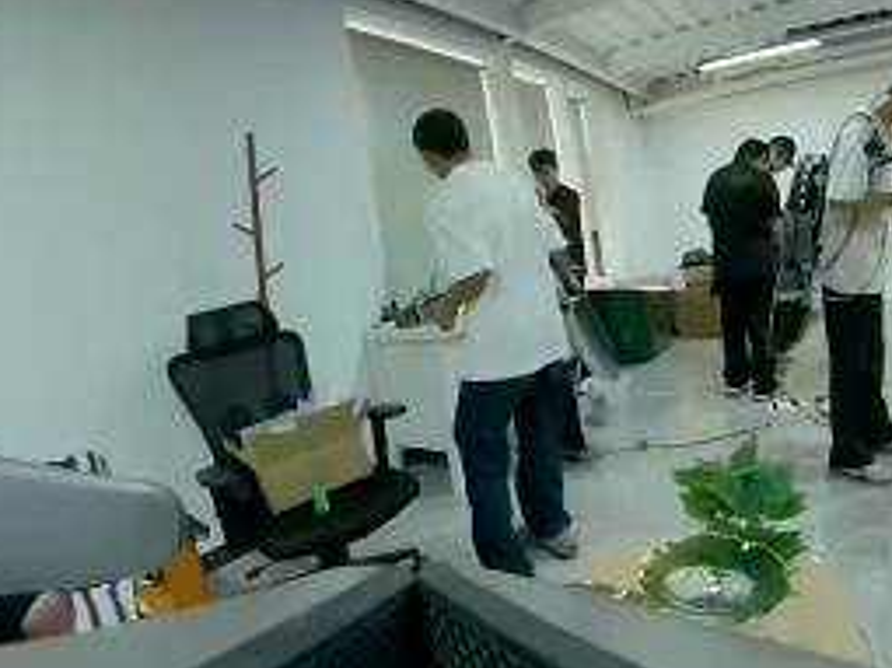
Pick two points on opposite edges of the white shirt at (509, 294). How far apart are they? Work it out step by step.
Physical size ≈ 62.6 cm
Endpoints: (478, 163), (527, 371)
Apparent size = √((527 − 478)² + (371 − 163)²) = 214 px
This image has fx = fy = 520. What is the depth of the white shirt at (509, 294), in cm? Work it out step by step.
Depth = focal length × physical size / apparent size = 520 × 62.6 / 214 = 152.1 cm
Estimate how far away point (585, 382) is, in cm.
297.1
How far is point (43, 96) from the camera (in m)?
1.628
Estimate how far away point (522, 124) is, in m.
4.022
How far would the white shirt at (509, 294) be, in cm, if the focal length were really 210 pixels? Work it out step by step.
Depth = focal length × physical size / apparent size = 210 × 62.6 / 214 = 61.4 cm
